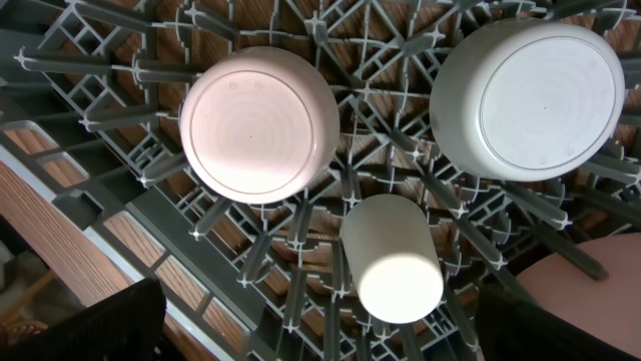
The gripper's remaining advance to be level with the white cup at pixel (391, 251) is 9.9 cm.
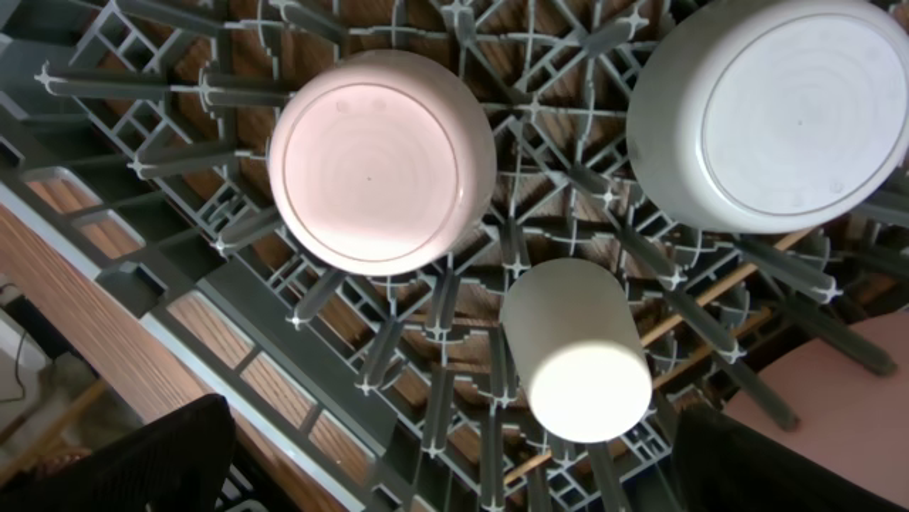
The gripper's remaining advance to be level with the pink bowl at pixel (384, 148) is 13.2 cm.
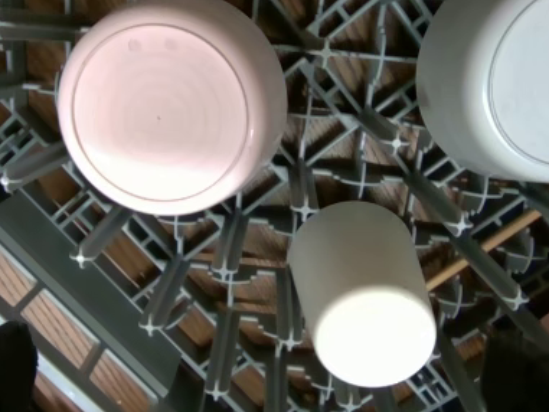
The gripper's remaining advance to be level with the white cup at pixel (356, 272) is 10.5 cm.
